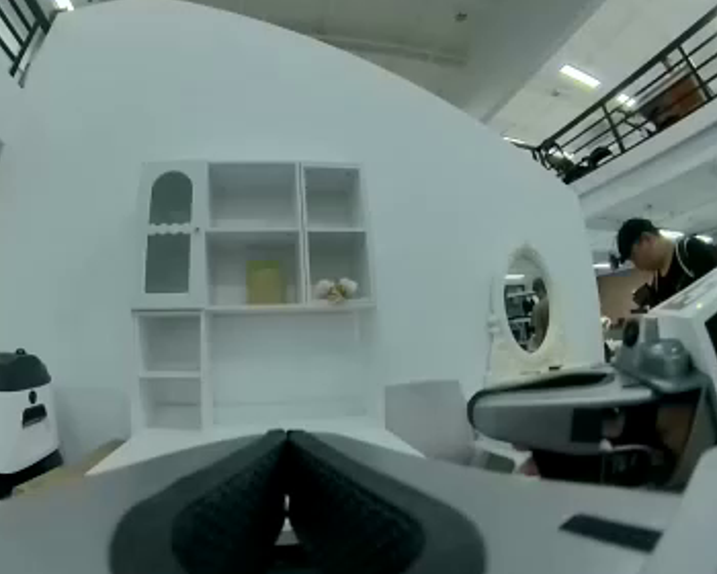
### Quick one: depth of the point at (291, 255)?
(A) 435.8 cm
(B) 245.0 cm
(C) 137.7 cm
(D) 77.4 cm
C

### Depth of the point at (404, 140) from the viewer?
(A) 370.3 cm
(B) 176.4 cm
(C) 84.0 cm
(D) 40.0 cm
B

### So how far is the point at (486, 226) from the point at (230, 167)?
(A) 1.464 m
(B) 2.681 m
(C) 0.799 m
A

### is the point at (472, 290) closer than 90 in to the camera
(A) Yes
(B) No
A

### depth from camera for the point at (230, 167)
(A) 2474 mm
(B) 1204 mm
B

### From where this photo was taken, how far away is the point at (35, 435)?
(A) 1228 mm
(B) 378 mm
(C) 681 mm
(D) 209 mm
C

